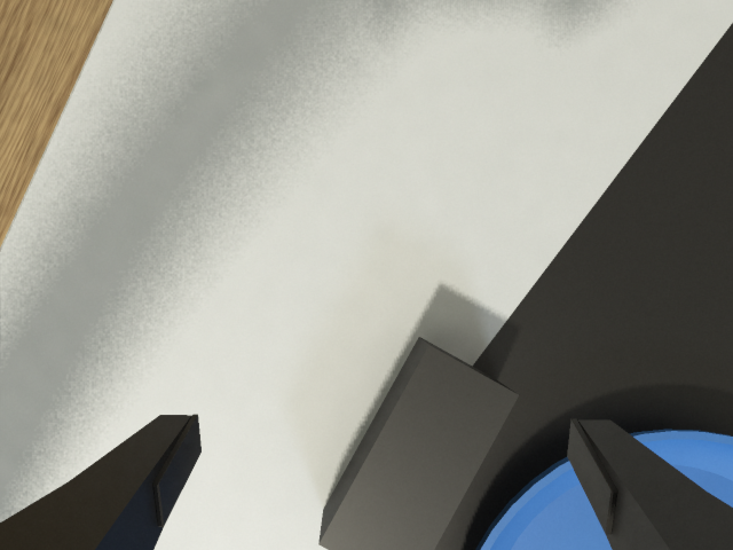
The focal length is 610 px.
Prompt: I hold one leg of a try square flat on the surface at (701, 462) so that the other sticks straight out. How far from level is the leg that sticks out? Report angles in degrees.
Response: 64°

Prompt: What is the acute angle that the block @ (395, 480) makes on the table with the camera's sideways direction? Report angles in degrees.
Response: 61°

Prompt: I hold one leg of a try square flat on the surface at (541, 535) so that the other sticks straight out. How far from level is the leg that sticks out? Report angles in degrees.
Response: 90°

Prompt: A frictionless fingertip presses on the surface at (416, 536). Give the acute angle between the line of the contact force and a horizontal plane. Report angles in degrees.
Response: 90°

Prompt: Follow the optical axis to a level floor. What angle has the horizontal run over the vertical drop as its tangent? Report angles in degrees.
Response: 1°

